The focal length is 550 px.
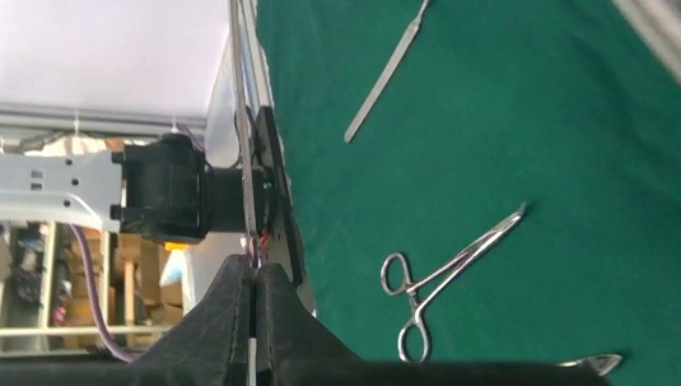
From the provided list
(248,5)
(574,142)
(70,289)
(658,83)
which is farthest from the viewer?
(70,289)

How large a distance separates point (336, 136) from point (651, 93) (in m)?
0.245

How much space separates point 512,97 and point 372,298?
15.7cm

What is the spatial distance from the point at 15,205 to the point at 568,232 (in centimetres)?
39.0

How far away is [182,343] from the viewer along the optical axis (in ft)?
0.276

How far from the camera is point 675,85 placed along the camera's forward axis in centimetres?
18.4

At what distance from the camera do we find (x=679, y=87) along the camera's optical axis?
0.599 feet

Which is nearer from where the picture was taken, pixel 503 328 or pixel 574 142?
pixel 574 142

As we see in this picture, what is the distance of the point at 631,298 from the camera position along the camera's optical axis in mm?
193

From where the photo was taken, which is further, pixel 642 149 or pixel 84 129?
pixel 84 129

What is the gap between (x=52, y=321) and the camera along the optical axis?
11.091 ft

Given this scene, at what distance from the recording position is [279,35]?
548mm

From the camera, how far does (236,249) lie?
0.665 meters

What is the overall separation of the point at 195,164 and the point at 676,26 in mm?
407

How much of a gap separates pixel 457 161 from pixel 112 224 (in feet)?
0.958

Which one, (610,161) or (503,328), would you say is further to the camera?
(503,328)

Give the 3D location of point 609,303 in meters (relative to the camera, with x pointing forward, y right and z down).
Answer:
(0.200, 0.091, 0.038)

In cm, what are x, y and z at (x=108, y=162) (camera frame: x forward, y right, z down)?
(44.1, -19.4, -2.6)

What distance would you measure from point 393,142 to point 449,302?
0.339ft

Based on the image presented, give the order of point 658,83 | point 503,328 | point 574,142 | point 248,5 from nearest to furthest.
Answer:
1. point 658,83
2. point 574,142
3. point 503,328
4. point 248,5

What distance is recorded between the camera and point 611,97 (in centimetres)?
20.3

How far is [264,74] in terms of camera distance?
593 millimetres

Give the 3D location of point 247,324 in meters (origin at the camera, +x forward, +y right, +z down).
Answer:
(0.094, -0.016, 0.023)
